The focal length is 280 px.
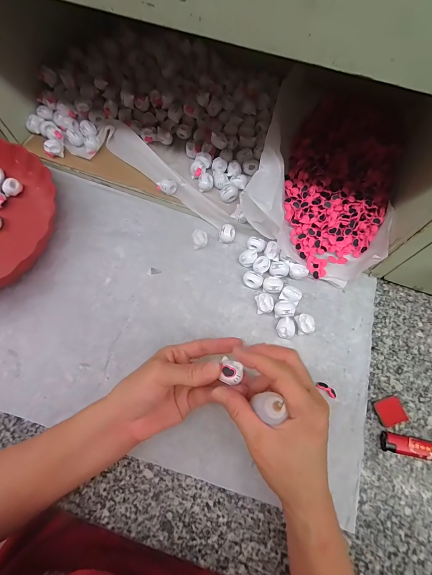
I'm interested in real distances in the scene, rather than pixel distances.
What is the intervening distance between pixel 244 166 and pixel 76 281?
0.944ft

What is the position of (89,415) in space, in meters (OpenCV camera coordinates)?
(-0.112, 0.113, 0.248)

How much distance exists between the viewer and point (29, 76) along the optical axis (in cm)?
41.8

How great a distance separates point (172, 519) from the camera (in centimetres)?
28.5

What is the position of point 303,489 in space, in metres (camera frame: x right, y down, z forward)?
(0.064, 0.148, 0.205)

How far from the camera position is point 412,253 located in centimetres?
32.2

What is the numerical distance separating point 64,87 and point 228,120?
10.23 inches

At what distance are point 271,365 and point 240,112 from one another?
1.351 feet

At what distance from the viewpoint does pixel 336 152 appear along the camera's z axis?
40.8 cm

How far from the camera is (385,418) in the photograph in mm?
316

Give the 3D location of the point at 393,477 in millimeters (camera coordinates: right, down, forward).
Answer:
(192, 206, 303)

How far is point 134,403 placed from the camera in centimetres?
24.0

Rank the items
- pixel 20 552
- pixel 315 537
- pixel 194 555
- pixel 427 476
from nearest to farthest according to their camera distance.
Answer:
pixel 315 537, pixel 194 555, pixel 427 476, pixel 20 552

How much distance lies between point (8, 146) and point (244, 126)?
1.143ft

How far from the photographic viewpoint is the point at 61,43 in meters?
0.435

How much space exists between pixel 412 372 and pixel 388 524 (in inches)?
6.40

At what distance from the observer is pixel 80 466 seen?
246 millimetres

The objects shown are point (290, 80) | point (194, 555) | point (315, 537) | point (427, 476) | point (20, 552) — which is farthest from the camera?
point (290, 80)

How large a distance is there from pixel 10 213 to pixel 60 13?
12.04 inches

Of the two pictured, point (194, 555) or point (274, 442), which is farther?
point (194, 555)

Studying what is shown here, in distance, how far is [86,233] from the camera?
0.401 m

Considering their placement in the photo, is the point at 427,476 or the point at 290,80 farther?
the point at 290,80

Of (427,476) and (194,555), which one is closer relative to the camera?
(194,555)
